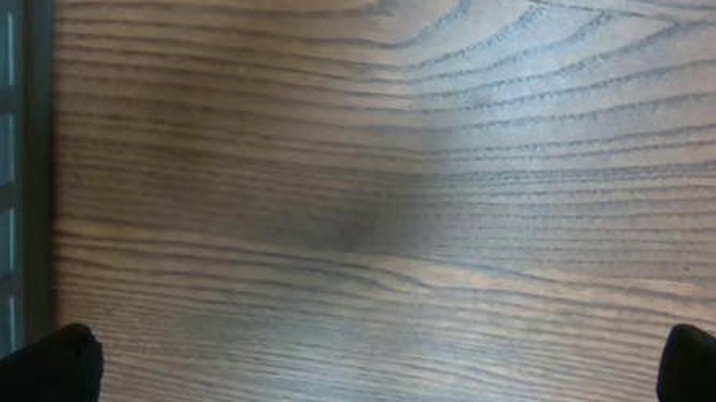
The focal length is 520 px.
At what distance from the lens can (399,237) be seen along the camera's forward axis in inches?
9.86

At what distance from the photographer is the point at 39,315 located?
25.0cm

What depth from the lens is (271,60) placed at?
23.3cm

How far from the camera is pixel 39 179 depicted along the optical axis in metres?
0.237

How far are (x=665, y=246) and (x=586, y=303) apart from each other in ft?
0.151

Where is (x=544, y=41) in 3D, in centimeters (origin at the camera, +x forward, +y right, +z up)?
(22.7, 8.4, 7.2)

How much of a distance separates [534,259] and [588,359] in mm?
60

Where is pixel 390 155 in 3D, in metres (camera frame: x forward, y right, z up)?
(0.242, 0.015, 0.021)

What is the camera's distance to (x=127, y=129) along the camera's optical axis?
0.796 feet

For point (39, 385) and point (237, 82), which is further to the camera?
point (237, 82)

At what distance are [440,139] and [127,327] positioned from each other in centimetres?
17.9

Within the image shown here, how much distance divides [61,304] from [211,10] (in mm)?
162

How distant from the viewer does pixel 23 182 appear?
21.1cm

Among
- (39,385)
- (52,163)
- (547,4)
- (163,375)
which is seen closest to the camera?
(39,385)

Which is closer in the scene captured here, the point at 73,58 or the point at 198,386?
the point at 73,58

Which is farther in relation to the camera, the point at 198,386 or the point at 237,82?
the point at 198,386

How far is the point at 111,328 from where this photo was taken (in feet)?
0.872

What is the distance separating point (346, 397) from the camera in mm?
271

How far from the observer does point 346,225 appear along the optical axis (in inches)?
9.84

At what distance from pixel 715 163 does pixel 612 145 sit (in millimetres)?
50

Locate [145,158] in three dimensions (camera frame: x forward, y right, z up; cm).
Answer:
(24.6, -9.9, 2.0)

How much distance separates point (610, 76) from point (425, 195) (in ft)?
0.327

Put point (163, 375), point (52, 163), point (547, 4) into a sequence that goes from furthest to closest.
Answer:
point (163, 375)
point (52, 163)
point (547, 4)
